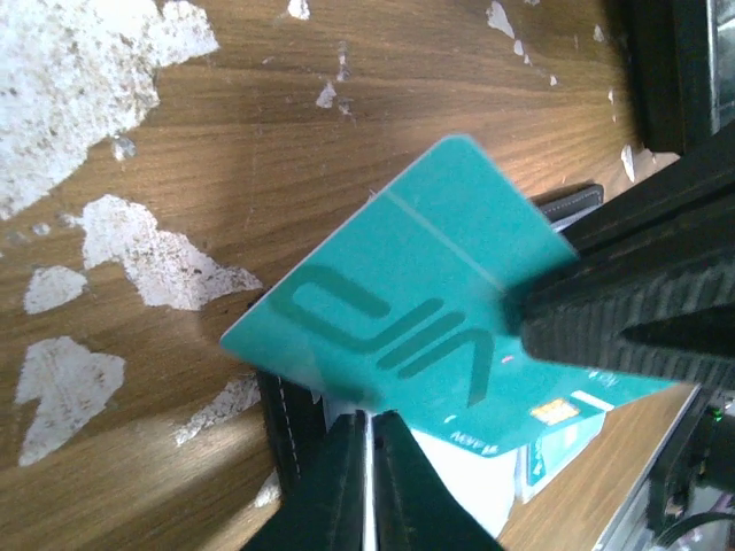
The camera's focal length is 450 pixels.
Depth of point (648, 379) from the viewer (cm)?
About 9.7 cm from the camera.
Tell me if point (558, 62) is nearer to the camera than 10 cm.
No.
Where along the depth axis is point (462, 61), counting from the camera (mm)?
Maybe 115 mm.
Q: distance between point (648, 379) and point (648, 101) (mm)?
Around 151 mm.
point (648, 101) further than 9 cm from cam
Yes.
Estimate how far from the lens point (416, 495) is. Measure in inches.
Its depth is about 2.4 in.
